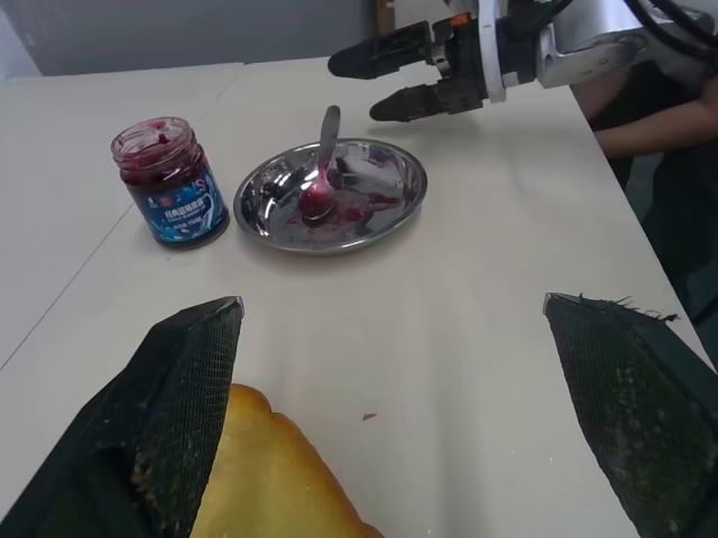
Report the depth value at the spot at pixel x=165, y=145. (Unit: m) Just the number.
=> 0.276
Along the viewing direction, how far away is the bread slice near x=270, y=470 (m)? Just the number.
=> 0.180
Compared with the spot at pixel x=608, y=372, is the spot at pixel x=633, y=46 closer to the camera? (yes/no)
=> no
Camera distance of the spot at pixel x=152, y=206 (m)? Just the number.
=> 0.291
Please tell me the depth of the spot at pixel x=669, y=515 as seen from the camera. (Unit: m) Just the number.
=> 0.063
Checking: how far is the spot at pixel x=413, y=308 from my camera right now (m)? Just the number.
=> 0.259
